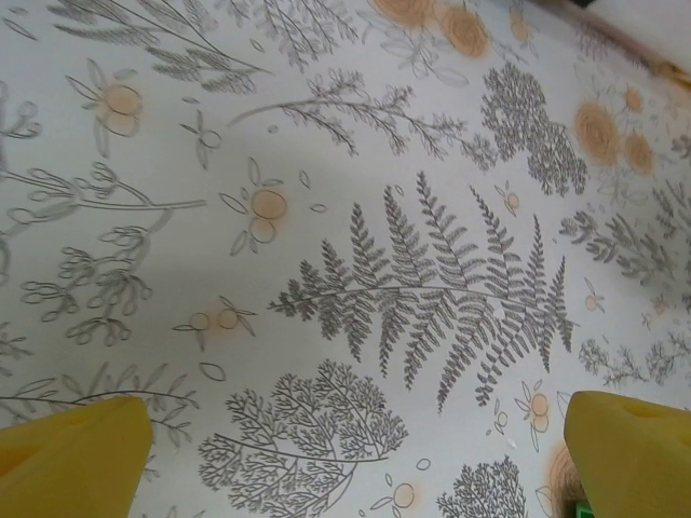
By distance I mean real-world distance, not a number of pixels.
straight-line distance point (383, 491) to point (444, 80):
18.3 cm
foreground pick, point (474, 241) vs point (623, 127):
Point (474, 241)
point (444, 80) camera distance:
20.2 cm
